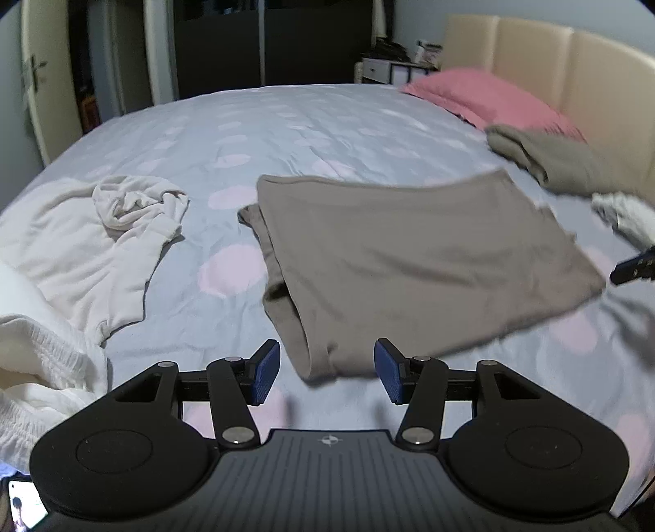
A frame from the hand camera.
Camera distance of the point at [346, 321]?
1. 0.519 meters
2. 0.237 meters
2.
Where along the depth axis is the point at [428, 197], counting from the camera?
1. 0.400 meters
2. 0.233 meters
1.
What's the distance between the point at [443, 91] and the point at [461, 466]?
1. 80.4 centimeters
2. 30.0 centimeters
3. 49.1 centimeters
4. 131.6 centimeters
4.
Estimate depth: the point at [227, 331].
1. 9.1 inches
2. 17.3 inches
1.
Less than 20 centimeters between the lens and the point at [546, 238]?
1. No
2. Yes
1.
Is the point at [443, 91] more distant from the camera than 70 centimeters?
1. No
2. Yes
2.
